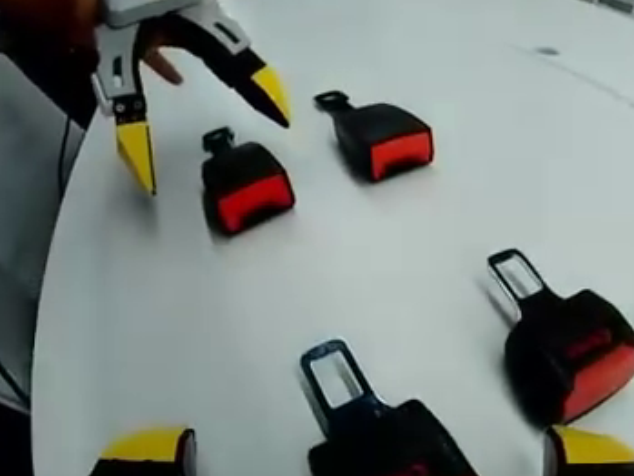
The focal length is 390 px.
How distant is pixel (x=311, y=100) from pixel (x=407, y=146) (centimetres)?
About 17.9 cm apart.

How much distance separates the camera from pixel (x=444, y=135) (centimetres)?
I'd say 30.1 cm.

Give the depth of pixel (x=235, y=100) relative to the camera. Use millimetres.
It's roughly 438 mm from the lens.

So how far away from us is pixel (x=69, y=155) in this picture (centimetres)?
Pixel (x=69, y=155) sits about 46.6 cm away.

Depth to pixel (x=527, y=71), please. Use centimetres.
Looks like 39.3 cm.

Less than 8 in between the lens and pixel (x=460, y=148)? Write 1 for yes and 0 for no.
0

